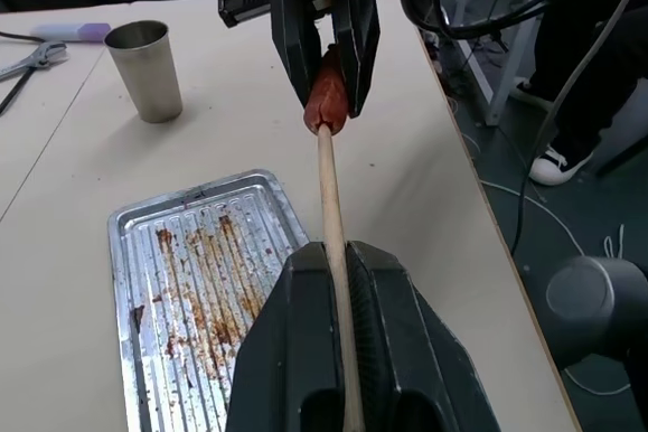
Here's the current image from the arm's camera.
need width of the steel cup at (146,69)
Use cm. Roughly is fine. Return JSON.
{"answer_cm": 5}
Which of the tray at (188,316) and the sausage at (326,100) is at the greater distance from the camera? Return JSON.
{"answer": "tray"}
What's the range from the camera to the steel cup at (146,69)? Use cm. Roughly is fine. Return JSON.
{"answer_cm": 40}
i need the depth for the wooden skewer at (330,216)
Use cm. Roughly is fine. Return JSON.
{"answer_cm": 10}
